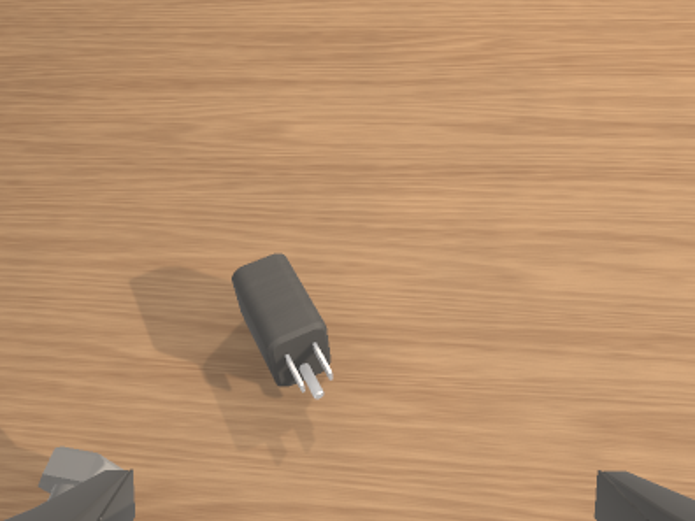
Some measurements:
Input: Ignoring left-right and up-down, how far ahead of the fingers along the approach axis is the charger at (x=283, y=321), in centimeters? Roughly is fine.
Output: The charger at (x=283, y=321): 14 cm.
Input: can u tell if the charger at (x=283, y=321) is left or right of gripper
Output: Left, no doubt.
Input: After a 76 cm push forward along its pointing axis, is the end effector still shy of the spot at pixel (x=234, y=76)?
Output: No.
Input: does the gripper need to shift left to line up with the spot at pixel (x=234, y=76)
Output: Yes.
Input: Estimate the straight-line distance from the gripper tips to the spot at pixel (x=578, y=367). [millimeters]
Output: roughly 189 mm
